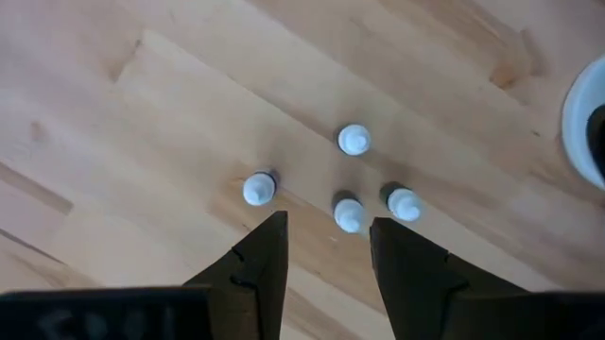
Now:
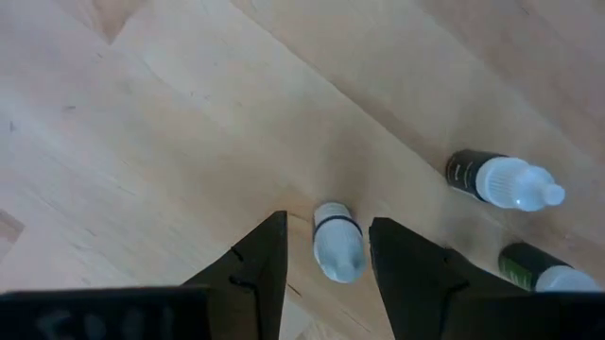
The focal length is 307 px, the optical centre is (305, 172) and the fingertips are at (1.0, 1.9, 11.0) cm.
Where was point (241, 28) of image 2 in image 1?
[195, 66]
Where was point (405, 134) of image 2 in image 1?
[306, 120]
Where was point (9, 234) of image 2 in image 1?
[63, 209]
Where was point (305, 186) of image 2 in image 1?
[246, 160]
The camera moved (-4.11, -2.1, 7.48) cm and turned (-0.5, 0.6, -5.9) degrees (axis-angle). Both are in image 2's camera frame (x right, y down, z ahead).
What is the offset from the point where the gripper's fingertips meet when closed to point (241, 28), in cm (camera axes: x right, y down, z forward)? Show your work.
In image 1: (195, 66)
Lens distortion: small
Without the rotation = (195, 66) rotated by (0.5, -0.6, 5.9) degrees = (203, 52)
Shift in x = 203 - 241 = -38 px
Pixels from centre = 203 - 305 = -102 px
Depth = (focal length * move right - pixels from centre * move ahead) / shift = (307 * (-4.11) - (-102) * 7.48) / (-38) = (-1261.77 - (-762.96)) / (-38) = -498.81 / (-38) = 13.1 cm
Right of the camera = (x - centre x) * depth / focal length = (241 - 305) * 13.1 / 307 = -2.7 cm
Down from the camera = (y - centre y) * depth / focal length = (28 - 172) * 13.1 / 307 = -6.1 cm
From the fingertips = (right, down, depth) - fingertips = (-2.7, -6.1, 13.1) - (1.0, 1.9, 11.0) = (-3.7, -8.0, 2.1) cm
Would the fingertips close on that exact spot? no
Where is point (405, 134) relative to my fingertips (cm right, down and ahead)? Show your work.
In image 1: (306, 120)
Lens distortion: small
Without the rotation = (306, 120) rotated by (0.5, -0.6, 5.9) degrees = (308, 117)
Shift in x = 308 - 405 = -97 px
Pixels from centre = 308 - 305 = 3 px
Depth = (focal length * move right - pixels from centre * move ahead) / shift = (307 * (-4.11) - 3 * 7.48) / (-97) = (-1261.77 - 22.44) / (-97) = -1284.21 / (-97) = 13.2 cm
Right of the camera = (x - centre x) * depth / focal length = (405 - 305) * 13.2 / 307 = 4.3 cm
Down from the camera = (y - centre y) * depth / focal length = (134 - 172) * 13.2 / 307 = -1.6 cm
From the fingertips = (right, down, depth) - fingertips = (4.3, -1.6, 13.2) - (1.0, 1.9, 11.0) = (3.3, -3.5, 2.2) cm
Would the fingertips close on that exact spot? no
